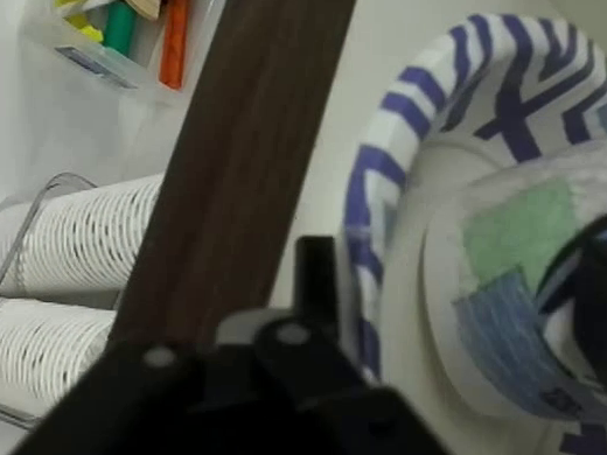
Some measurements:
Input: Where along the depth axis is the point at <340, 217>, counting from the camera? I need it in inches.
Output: 7.7
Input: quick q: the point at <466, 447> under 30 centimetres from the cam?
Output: yes
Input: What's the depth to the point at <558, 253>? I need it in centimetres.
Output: 17.4
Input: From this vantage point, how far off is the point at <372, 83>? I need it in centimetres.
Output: 20.8
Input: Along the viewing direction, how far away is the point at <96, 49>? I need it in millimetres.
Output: 798
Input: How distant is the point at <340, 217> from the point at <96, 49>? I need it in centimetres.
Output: 65.6
